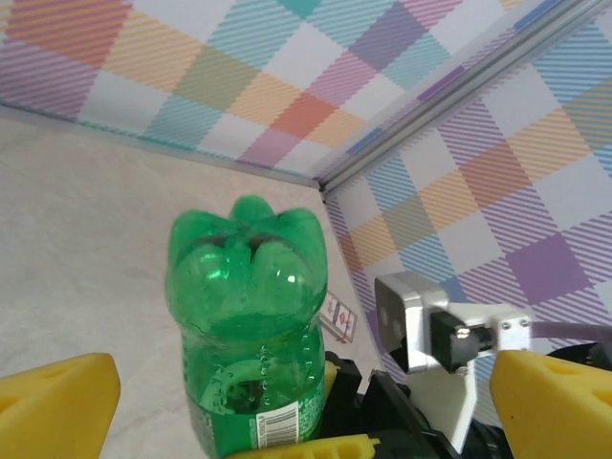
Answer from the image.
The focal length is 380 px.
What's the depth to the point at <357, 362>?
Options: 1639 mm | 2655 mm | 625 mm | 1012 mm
625 mm
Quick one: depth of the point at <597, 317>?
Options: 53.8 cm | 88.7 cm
53.8 cm
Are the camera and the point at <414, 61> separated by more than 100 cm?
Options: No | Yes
No
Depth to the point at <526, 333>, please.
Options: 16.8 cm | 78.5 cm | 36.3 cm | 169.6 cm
16.8 cm
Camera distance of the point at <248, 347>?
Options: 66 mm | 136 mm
136 mm
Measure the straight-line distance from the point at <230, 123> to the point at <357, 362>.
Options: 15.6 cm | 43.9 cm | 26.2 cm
43.9 cm
